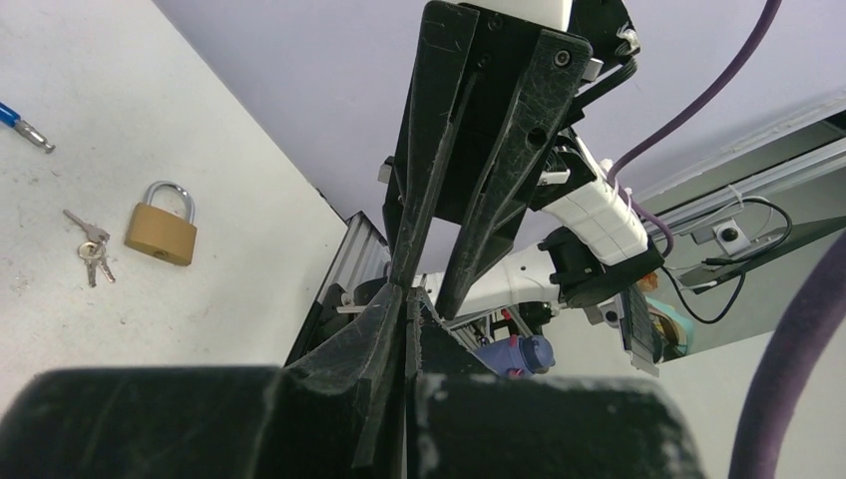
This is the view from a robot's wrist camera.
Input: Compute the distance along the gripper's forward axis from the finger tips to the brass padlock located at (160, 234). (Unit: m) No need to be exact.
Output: 0.21 m.
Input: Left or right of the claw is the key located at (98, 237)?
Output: Left.
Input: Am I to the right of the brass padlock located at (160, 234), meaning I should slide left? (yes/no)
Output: Yes.
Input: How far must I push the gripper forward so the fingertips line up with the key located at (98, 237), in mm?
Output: 183 mm.
